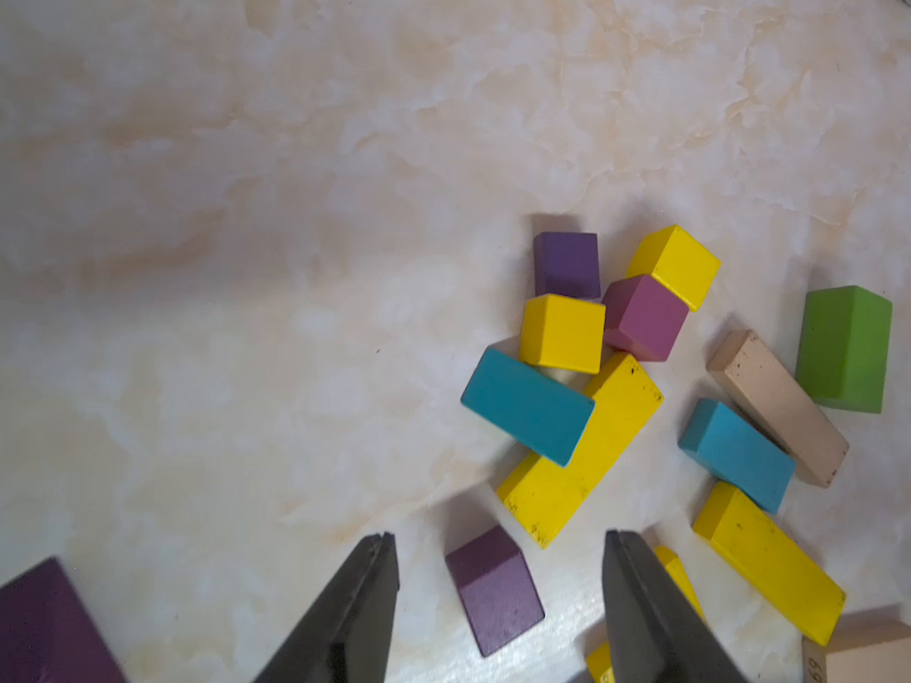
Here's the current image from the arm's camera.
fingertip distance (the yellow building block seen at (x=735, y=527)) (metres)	0.20
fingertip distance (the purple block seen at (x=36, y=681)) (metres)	0.16
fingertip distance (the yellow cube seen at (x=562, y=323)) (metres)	0.12
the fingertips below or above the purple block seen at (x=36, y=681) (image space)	above
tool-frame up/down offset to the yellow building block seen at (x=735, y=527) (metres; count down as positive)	0.12
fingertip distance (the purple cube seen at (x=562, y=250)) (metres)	0.15
